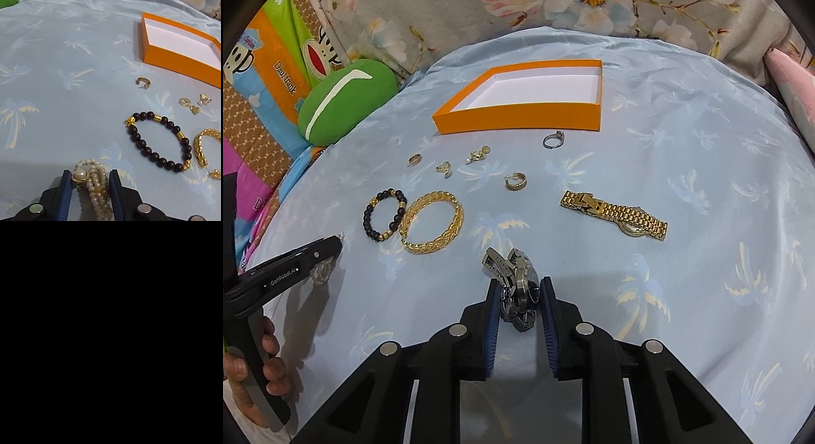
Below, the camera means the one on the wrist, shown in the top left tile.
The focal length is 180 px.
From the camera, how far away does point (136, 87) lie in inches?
8.35

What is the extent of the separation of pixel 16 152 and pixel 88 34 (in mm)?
246

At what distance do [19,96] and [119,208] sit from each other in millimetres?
150

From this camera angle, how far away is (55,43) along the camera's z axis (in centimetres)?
26.1

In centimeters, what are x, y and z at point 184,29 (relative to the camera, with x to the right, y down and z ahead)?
(19.1, -20.7, 39.0)

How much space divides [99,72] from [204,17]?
18.33 inches

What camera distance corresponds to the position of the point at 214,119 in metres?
0.206

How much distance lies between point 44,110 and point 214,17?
71.3 centimetres

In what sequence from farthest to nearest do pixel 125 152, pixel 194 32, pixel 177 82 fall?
pixel 194 32, pixel 177 82, pixel 125 152

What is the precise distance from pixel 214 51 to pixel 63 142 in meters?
0.437

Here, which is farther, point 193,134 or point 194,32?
point 194,32

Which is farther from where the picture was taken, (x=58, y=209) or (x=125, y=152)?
(x=125, y=152)

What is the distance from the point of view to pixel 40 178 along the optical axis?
0.117 m

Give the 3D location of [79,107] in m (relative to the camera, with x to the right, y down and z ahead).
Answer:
(-0.030, -0.003, 0.172)

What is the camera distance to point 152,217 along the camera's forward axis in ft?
0.213

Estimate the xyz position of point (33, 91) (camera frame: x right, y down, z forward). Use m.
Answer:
(-0.081, -0.021, 0.176)

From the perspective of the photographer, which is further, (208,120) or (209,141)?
(208,120)

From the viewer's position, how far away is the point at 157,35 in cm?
35.8

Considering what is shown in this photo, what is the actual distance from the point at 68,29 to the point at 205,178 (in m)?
0.317

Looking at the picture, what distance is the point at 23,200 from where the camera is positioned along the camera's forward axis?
102 mm

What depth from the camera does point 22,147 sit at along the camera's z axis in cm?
13.1

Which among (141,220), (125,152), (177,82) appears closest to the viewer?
(141,220)

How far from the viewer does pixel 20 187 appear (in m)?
0.108
